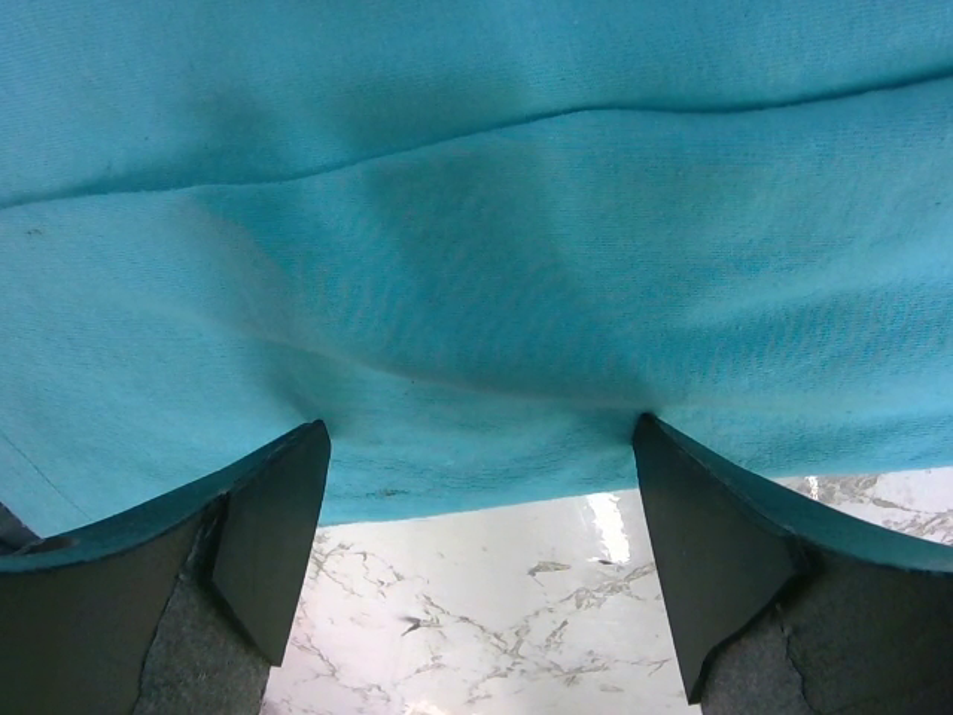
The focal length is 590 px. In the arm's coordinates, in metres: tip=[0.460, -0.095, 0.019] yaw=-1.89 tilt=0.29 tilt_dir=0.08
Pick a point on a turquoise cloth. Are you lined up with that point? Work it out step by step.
Turquoise cloth: at (465, 231)
Going straight down, the gripper lands at: (479, 428)
Gap right in the image ≈ -0.002 m
Gap up in the image ≈ 0.054 m
Image right, in the arm's axes = (cos(yaw), sin(yaw)) = (cos(-1.89), sin(-1.89)) = (-0.314, -0.949)
Image up, in the arm's axes = (-sin(yaw), cos(yaw)) = (0.949, -0.314)
Move = gap right × image right + gap up × image up = -0.002 × (-0.314, -0.949) + 0.054 × (0.949, -0.314) = (0.052, -0.015) m
Goal = tip + move = (0.460, -0.095) + (0.052, -0.015) = (0.512, -0.110) m
Length of the move = √(0.052² + (-0.015)²) = 0.054 m
Lined up (within 0.02 m)? 0.054 ≥ 0.02, so no
